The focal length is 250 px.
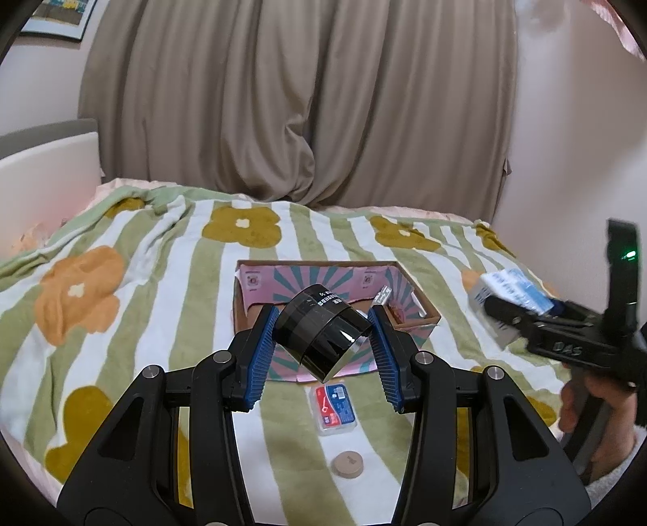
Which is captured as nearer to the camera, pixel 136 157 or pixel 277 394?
pixel 277 394

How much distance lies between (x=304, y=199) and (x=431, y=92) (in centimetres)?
80.5

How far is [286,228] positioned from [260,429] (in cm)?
60.0

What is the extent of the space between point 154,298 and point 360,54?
106.0 cm

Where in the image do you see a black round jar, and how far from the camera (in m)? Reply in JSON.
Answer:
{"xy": [322, 336], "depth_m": 0.088}

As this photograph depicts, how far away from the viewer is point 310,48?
0.728 metres

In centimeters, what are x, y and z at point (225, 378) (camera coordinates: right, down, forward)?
(-3.1, 4.2, 6.6)

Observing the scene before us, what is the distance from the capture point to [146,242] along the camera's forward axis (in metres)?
0.509

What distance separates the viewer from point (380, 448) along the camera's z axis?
0.249 m

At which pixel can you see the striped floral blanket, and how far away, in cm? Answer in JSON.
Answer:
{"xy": [162, 304], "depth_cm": 40.9}

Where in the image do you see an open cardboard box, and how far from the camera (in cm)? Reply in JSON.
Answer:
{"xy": [421, 302], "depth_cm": 41.6}

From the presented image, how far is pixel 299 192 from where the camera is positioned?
100.4 cm

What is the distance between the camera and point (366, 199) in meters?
1.192

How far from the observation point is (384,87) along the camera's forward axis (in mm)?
896

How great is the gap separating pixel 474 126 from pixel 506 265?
2.503ft

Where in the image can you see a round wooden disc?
(347,465)

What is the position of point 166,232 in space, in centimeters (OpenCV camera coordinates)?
(-43.7, -3.9, 59.5)

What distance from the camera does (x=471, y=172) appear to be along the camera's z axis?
1161 mm

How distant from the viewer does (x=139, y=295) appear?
40.9 centimetres

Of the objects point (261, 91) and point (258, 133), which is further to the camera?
point (258, 133)

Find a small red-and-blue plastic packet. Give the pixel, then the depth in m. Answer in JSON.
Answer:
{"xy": [334, 409], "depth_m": 0.288}

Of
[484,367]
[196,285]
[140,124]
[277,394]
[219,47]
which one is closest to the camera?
[277,394]
